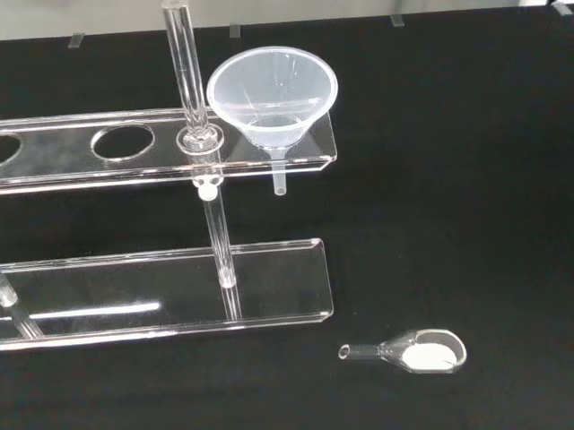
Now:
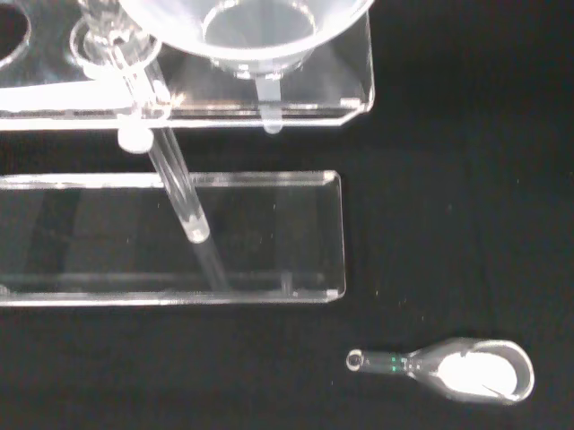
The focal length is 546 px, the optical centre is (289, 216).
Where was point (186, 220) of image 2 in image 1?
[221, 268]
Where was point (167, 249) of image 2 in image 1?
[205, 295]
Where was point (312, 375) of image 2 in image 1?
[315, 367]
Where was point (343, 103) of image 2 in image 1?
[321, 157]
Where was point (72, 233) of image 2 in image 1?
[137, 290]
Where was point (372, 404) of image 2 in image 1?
[358, 382]
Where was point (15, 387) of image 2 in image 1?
[103, 391]
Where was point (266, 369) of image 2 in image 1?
[282, 366]
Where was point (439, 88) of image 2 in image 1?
[385, 184]
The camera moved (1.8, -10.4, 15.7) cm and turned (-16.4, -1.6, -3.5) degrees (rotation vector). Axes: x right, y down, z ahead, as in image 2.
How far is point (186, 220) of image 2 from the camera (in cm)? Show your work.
Same point in image 1: (221, 268)
Lens distortion: small
Corrected for the turn = (221, 268) rotated by (16.4, 1.6, 3.5) degrees = (237, 107)
Disparity in y = 107 - 220 = -113 px
Pixels from centre = 107 - 216 = -109 px
Depth = (focal length × move down - pixels from centre × move ahead) / disparity = (546 × (-10.4) - (-109) × 15.7) / (-113) = (-5678.4 - (-1711.3)) / (-113) = -3967.1 / (-113) = 35.1 cm
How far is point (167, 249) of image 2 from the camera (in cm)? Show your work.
Same point in image 1: (205, 295)
Lens distortion: small
Corrected for the turn = (205, 295) rotated by (16.4, 1.6, 3.5) degrees = (221, 133)
Disparity in y = 133 - 249 = -116 px
Pixels from centre = 133 - 216 = -83 px
Depth = (focal length × move down - pixels from centre × move ahead) / disparity = (546 × (-10.4) - (-83) × 15.7) / (-116) = (-5678.4 - (-1303.1)) / (-116) = -4375.3 / (-116) = 37.7 cm
